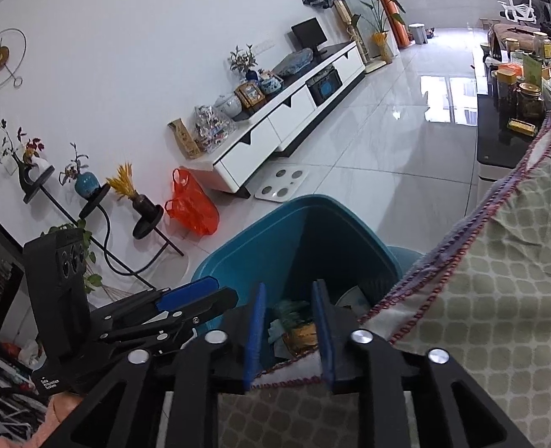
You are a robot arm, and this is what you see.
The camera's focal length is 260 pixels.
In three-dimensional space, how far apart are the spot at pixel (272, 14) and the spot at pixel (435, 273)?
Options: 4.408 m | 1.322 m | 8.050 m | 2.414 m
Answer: 2.414 m
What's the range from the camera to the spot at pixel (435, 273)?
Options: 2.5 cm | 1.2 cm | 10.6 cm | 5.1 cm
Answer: 10.6 cm
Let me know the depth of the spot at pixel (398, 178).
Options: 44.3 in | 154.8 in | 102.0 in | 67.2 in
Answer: 44.3 in
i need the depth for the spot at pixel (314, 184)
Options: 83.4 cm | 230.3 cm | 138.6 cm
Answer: 138.6 cm
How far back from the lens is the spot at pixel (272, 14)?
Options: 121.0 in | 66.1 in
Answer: 66.1 in
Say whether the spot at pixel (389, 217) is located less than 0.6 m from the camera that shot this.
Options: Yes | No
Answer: No
